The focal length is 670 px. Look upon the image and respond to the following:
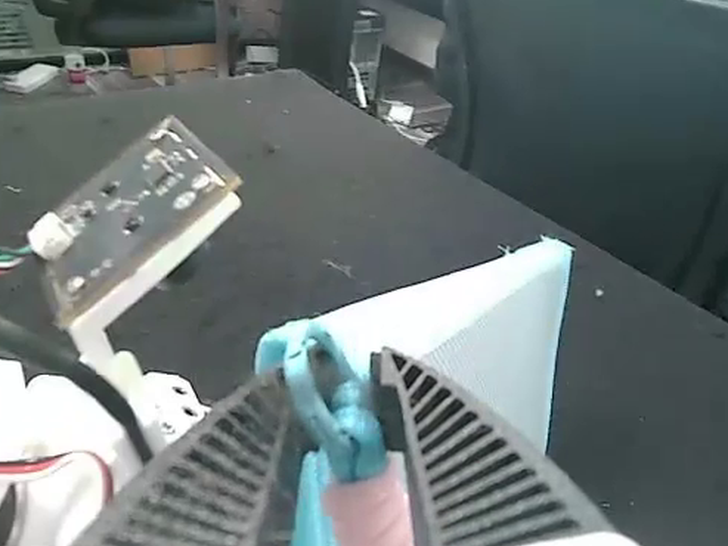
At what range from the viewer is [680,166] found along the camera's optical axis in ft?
2.155

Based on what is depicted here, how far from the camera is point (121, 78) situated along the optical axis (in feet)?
6.852

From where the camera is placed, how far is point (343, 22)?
1923 millimetres

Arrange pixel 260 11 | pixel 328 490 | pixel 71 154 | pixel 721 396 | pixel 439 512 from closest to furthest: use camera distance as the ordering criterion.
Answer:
pixel 439 512, pixel 328 490, pixel 721 396, pixel 71 154, pixel 260 11

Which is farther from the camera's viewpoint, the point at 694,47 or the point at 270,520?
the point at 694,47

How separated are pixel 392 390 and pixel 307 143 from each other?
1.590 ft

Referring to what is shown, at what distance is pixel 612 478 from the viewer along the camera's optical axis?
330 mm

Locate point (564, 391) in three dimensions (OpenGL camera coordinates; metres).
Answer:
(0.112, -0.066, -0.372)

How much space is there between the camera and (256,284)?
0.424m

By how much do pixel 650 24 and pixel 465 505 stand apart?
0.631 m

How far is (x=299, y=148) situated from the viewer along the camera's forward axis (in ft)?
1.874

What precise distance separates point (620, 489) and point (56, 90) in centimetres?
206.0

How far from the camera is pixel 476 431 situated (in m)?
0.098

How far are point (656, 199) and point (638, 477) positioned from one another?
1.420 feet

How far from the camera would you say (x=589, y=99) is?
679 mm

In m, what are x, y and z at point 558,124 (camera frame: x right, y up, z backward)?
(0.212, 0.162, -0.717)

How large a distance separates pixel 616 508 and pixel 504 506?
0.267m

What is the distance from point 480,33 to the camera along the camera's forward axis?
73.5 cm

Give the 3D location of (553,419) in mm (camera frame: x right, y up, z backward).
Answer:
(101, -78, -356)

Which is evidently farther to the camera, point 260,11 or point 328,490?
point 260,11

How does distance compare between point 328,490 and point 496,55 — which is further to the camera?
point 496,55

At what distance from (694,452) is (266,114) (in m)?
0.443

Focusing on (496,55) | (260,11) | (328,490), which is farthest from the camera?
(260,11)
